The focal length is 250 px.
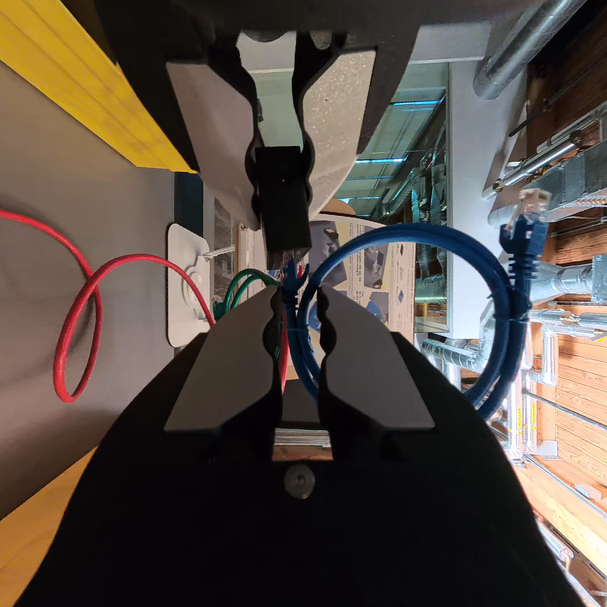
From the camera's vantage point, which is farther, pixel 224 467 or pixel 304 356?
pixel 304 356

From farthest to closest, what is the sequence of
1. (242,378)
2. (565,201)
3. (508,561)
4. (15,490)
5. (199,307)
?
(565,201)
(199,307)
(15,490)
(242,378)
(508,561)

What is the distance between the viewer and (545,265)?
216.2 cm

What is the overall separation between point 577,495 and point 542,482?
0.23 m

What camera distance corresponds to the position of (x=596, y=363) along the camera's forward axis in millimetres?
2276

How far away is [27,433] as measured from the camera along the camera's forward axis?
0.23 m

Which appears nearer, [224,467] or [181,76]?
[224,467]

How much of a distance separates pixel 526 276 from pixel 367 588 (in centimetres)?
12.6

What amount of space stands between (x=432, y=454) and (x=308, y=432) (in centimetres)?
448.6

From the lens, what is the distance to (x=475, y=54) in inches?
99.92

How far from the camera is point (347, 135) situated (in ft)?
0.37

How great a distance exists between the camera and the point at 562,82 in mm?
2529

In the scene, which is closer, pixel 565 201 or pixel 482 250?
pixel 482 250

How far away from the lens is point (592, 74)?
7.471 feet

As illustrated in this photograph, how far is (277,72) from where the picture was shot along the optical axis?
2694mm

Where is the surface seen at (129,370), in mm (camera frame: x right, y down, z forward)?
(-244, 94, 357)

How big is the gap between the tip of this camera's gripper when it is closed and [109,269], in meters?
0.24

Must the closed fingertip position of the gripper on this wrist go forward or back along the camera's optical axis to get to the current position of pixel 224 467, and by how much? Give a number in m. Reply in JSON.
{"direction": "back", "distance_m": 0.093}

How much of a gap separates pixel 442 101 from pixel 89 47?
192.81 inches

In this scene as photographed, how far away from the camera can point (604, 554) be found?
1.72 m

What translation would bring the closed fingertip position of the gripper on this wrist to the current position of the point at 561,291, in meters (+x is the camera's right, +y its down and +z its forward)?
(2.025, -0.089, 1.856)

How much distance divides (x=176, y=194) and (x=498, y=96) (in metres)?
3.70

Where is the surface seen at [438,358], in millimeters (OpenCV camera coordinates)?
(1683, 677, 3164)

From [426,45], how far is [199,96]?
376.1 cm

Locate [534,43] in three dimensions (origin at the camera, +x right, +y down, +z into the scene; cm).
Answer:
(189.7, -213.3, 209.2)

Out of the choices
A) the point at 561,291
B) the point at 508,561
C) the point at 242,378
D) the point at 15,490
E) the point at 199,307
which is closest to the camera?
the point at 508,561

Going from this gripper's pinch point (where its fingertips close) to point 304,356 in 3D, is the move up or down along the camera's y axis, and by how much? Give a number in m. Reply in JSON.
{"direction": "down", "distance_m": 0.035}
